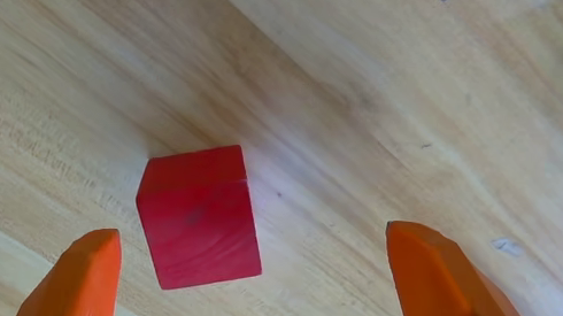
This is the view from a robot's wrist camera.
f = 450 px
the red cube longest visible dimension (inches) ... 2.1
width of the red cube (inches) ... 1.5
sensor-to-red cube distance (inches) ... 6.1
